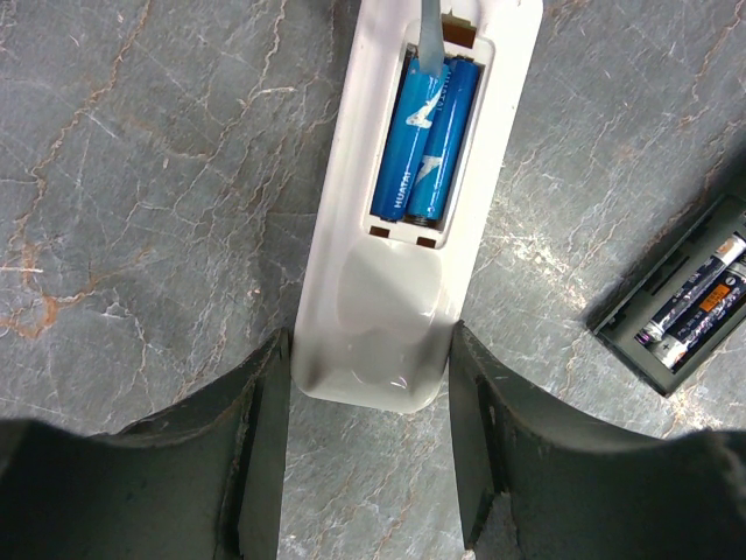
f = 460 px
Prompt: How far are you from the blue battery at x=421, y=92? Measure from the fingertips. Report lengths in centimeters. No need to be exact.
Response: 8 centimeters.

